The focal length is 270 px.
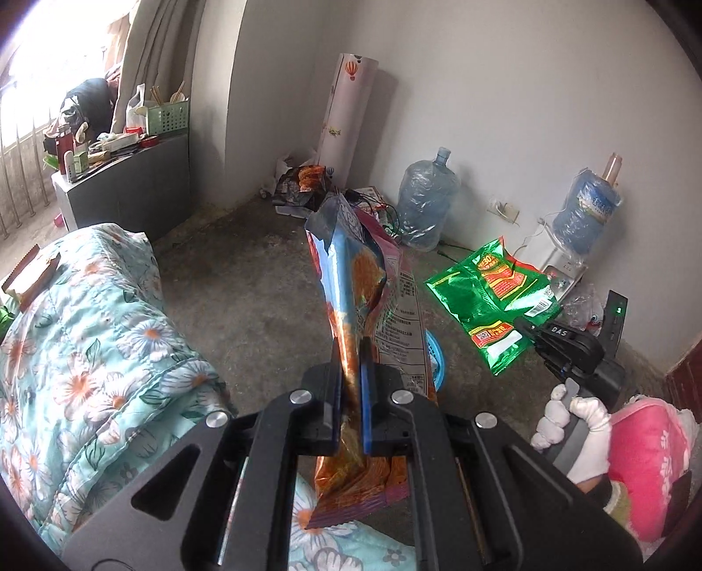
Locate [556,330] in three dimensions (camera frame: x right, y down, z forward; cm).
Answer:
(21.5, 5.4, 22.2)

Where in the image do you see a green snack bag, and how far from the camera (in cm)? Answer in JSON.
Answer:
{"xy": [491, 294], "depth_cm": 36.4}

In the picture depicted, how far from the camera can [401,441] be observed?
6.5 centimetres

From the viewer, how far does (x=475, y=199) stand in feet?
4.209

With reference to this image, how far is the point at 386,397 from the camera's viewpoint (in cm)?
8.0

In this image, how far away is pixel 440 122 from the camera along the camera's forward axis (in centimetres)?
112.6

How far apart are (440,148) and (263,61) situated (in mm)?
897

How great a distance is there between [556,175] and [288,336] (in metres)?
1.450

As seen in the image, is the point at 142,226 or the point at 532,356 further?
the point at 532,356

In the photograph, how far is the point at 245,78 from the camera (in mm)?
821

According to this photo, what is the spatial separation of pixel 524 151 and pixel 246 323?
4.724 ft

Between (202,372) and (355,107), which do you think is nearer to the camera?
(202,372)

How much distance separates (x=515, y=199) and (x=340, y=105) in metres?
0.992

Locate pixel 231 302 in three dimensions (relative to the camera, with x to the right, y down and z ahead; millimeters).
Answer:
(-406, 76, 833)

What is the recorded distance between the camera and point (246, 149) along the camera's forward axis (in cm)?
108.9

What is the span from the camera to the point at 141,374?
0.153 m

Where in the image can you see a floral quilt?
(88, 351)

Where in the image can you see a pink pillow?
[653, 460]

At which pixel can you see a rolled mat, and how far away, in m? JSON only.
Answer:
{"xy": [346, 123], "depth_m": 1.117}

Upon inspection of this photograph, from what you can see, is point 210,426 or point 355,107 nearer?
point 210,426

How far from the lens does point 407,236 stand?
1282 millimetres
